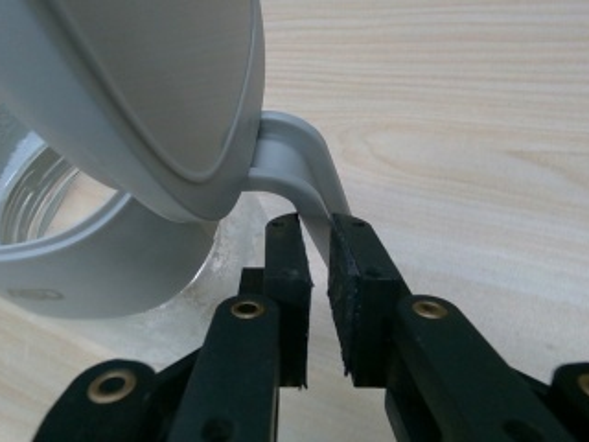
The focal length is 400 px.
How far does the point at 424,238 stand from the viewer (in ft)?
0.58

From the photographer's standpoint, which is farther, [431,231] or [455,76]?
[455,76]

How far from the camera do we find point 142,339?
181 mm

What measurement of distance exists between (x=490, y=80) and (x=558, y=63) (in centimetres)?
3.4

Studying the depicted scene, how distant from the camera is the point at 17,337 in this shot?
0.20 meters

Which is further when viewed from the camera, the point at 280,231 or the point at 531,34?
the point at 531,34

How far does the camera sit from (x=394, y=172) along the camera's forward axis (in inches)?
7.90

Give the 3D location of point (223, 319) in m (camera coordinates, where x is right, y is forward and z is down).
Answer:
(-0.012, 0.067, 0.017)

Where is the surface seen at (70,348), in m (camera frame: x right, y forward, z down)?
(-0.107, 0.186, 0.061)

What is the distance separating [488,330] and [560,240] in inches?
1.94

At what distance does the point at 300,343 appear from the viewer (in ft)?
0.26

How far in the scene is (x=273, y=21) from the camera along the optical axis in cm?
30.4

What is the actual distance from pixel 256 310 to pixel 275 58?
0.799 ft

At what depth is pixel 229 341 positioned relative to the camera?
0.06 m

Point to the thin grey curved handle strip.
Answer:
(308,175)

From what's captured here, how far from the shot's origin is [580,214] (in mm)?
168

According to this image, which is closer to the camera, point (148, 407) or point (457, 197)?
point (148, 407)

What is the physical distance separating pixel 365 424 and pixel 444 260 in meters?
0.07
